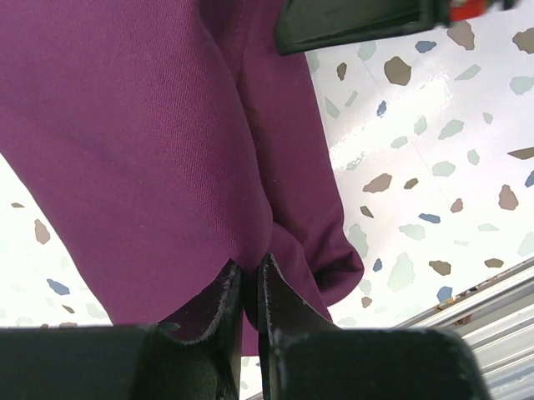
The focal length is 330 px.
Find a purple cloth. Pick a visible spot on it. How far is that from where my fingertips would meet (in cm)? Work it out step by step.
Where the fingertips would meet: pixel (254, 256), depth ≈ 14.8 cm
Purple cloth: pixel (162, 135), depth ≈ 14.2 cm
Forward = object depth − fingertip depth = 14.2 − 14.8 = -0.6 cm
Right of the fingertips ≈ -4.0 cm
Down from the fingertips ≈ -5.4 cm
Straight-line distance = √(forward² + right² + down²) = √((-0.6)² + (-4.0)² + (-5.4)²) = 6.7 cm
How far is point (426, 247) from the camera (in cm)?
24.3
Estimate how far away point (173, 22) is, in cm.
13.7
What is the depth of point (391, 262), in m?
0.249
